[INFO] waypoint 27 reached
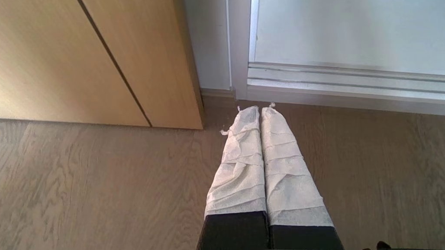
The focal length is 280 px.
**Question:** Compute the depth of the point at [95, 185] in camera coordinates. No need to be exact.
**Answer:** 792 millimeters

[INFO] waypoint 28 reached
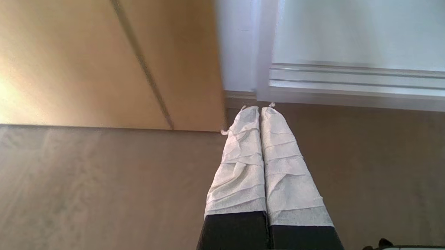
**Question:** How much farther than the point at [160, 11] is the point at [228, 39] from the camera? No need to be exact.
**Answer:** 206 millimeters

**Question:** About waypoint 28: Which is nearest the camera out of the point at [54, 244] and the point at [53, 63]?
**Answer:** the point at [53, 63]

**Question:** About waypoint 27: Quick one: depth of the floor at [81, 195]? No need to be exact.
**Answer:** 778 millimeters

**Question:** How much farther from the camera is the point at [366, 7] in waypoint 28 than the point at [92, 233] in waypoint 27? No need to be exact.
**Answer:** 257 millimeters

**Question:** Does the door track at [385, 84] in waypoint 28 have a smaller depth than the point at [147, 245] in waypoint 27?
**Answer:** no

